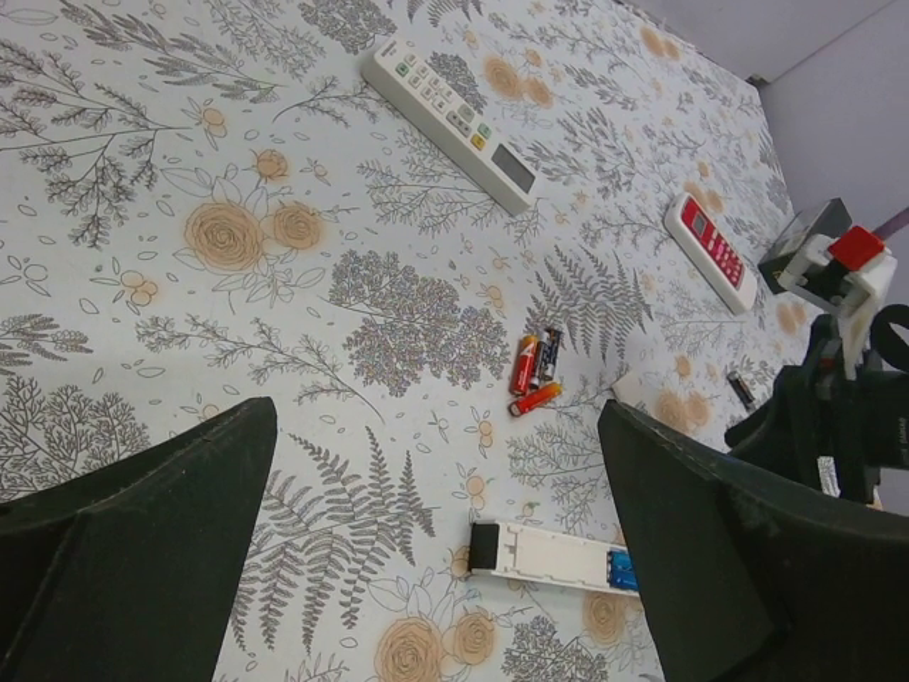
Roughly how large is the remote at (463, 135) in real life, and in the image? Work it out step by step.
Actual span ≈ 14.7 cm
Edges: (377, 49), (532, 204)
Apparent span = √((532 - 377)² + (204 - 49)²) = 219 px
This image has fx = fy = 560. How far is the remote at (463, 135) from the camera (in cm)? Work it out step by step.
Distance from the camera = focal length × actual span / apparent span = 560 × 14.7 / 219 = 37.6 cm
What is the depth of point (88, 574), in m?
0.07
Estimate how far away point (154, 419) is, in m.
0.25
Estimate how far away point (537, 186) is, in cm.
41.5
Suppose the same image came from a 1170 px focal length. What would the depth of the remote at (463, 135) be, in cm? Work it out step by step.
Distance from the camera = focal length × actual span / apparent span = 1170 × 14.7 / 219 = 78.5 cm
